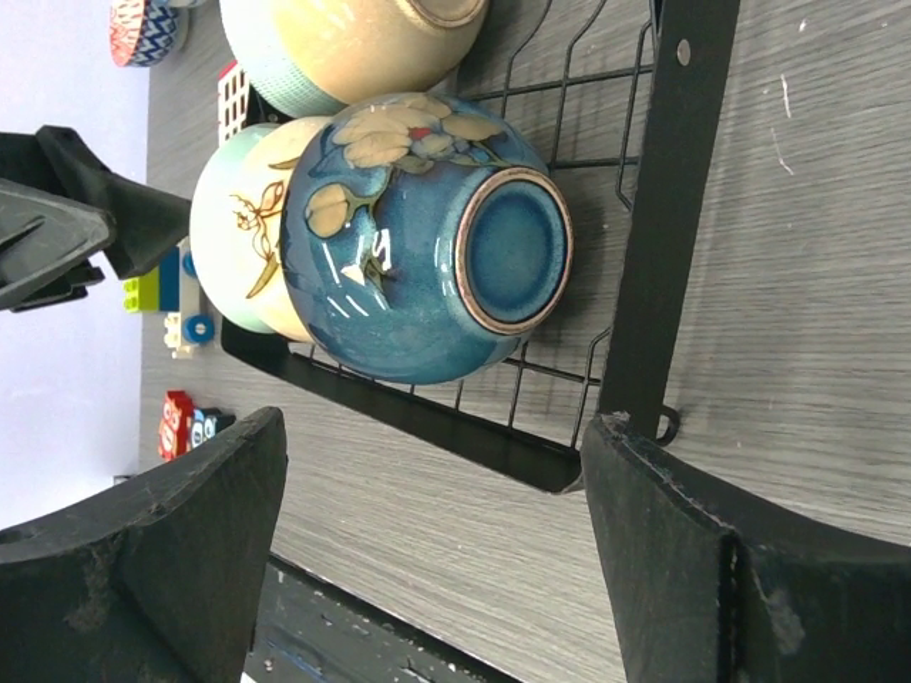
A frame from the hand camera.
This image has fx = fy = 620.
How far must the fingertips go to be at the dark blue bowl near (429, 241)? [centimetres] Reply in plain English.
I estimate 7.8 cm.

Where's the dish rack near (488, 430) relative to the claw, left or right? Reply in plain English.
It's right for the dish rack.

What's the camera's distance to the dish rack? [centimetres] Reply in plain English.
Looks like 31.7 cm.

